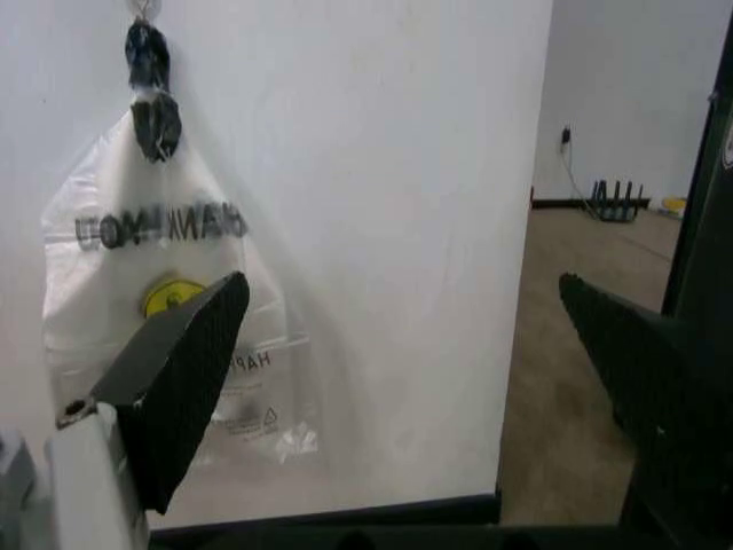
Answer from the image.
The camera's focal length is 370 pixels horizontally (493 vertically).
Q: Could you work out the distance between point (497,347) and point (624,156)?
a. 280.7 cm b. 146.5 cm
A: a.
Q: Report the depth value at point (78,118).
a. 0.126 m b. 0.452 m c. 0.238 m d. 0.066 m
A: b.
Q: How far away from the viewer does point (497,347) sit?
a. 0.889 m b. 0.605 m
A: b.
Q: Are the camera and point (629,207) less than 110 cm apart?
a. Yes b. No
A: b.
